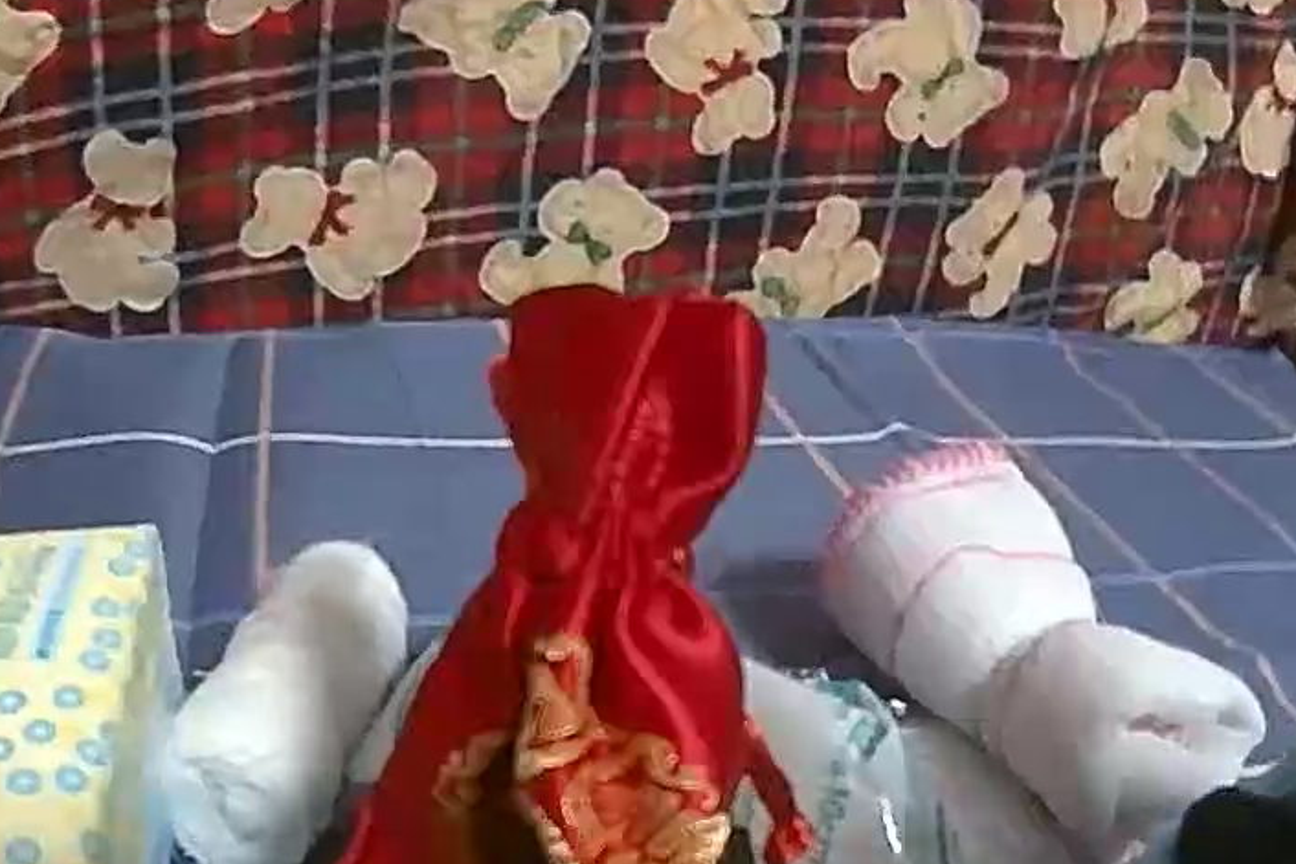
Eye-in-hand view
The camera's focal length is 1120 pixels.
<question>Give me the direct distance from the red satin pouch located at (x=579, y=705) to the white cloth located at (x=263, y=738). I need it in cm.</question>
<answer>9.3 cm</answer>
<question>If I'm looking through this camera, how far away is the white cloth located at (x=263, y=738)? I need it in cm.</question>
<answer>18.2 cm</answer>
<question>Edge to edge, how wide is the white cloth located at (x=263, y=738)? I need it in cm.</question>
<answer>2.8 cm</answer>
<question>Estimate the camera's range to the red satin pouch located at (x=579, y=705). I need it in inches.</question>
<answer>4.3 in</answer>
